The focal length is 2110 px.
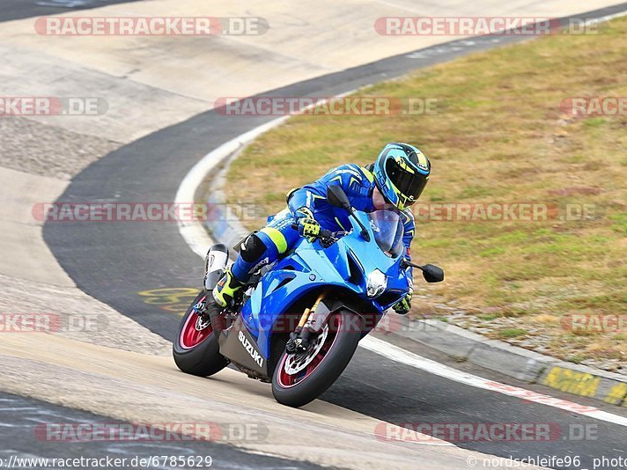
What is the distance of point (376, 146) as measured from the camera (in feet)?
106

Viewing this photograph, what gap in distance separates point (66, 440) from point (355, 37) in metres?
38.9

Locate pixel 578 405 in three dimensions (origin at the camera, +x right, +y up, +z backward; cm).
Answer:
(193, -124, -1534)

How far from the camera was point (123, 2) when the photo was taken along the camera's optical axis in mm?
50625

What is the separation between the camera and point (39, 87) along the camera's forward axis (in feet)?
123

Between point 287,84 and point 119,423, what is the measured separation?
3123 cm

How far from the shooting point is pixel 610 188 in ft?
87.0

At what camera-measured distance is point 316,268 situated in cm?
1387

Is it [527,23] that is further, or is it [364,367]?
[527,23]

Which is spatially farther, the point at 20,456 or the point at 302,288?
the point at 302,288

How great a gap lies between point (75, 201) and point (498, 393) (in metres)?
12.4

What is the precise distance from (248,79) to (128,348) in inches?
979

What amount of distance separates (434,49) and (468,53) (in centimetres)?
143

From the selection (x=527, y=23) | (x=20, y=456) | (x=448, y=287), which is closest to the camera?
(x=20, y=456)

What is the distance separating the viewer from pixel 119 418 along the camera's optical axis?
35.3ft

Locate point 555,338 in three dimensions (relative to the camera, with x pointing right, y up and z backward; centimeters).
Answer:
(202, -86, -1755)

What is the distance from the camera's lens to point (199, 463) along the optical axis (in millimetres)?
9754

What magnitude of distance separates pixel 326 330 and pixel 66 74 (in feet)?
86.3

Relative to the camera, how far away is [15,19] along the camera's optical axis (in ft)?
149

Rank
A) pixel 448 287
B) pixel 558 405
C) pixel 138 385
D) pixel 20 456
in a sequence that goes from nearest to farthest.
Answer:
pixel 20 456 → pixel 138 385 → pixel 558 405 → pixel 448 287

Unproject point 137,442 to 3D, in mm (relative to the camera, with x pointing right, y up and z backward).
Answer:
(-844, -997, -10131)

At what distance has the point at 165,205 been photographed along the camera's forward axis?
27.3 metres

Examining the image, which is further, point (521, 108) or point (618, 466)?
point (521, 108)
